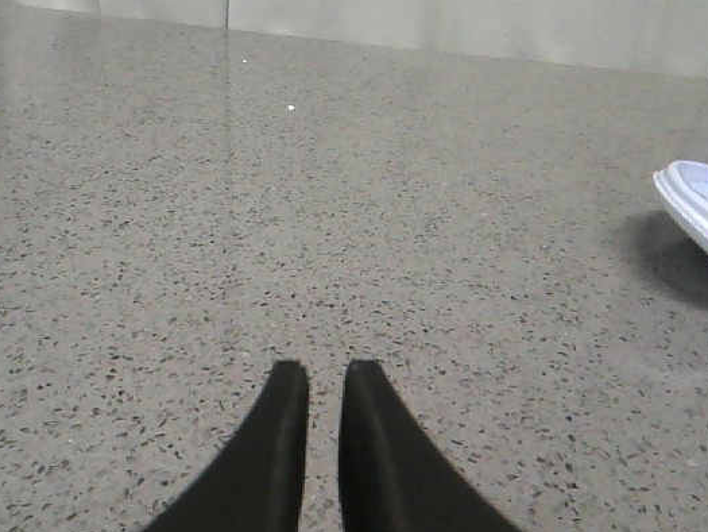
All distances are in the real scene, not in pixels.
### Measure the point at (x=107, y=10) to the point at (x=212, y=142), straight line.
31.2 cm

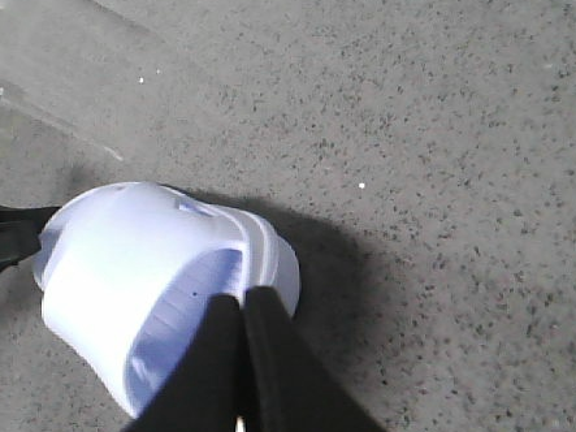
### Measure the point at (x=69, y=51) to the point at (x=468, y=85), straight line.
58.5 cm

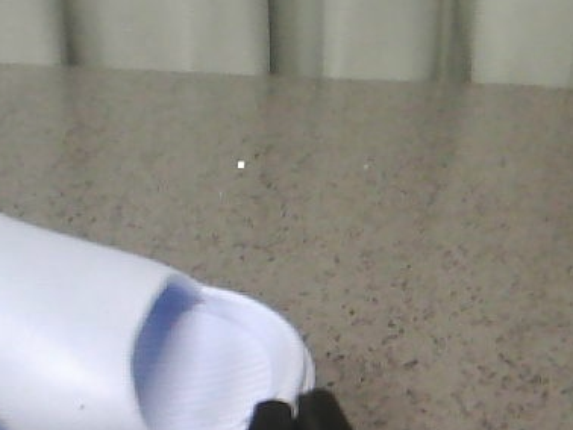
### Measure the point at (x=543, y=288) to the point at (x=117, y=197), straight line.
21.2 cm

